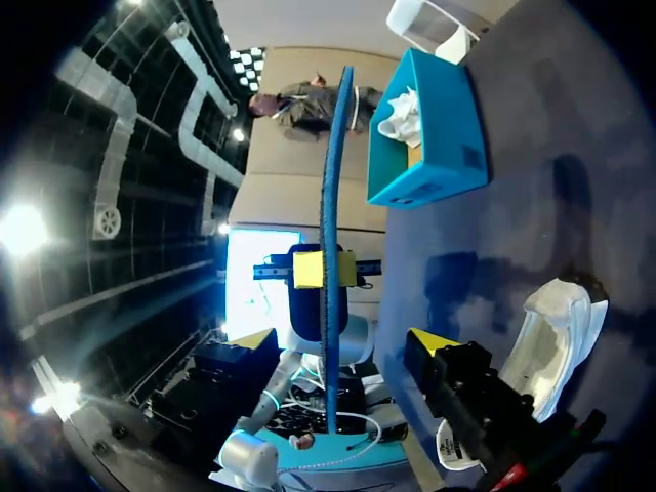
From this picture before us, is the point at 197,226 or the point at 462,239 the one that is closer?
the point at 462,239

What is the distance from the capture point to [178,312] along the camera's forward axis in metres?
3.87

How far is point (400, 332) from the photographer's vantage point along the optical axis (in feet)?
2.18

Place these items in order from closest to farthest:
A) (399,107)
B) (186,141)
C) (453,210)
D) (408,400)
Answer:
1. (453,210)
2. (399,107)
3. (408,400)
4. (186,141)

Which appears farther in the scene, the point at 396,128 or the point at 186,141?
the point at 186,141

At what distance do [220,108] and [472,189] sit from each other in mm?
6138

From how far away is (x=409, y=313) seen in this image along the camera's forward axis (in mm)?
612

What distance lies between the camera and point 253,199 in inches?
75.17

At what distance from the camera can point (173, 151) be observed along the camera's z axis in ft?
10.38

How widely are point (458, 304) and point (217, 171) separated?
19.896 feet

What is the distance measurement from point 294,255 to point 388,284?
0.70 meters

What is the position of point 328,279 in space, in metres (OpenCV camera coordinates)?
(-0.007, 0.013, 0.104)

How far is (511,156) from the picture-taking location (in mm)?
240

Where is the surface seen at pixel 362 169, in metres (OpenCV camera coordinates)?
(0.208, -0.885, 2.191)

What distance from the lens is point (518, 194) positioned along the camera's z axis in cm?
24.0

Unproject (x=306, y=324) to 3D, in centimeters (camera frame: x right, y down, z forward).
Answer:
(-4.0, 8.1, 23.1)

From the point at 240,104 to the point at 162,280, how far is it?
4.84 meters

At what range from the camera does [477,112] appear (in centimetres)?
29.9

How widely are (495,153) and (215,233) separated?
240.03 inches

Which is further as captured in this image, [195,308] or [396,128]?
[195,308]

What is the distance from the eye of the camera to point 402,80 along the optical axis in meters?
0.39

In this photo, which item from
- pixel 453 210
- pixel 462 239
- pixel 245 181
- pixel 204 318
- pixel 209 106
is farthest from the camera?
pixel 204 318

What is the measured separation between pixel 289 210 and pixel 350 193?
627mm
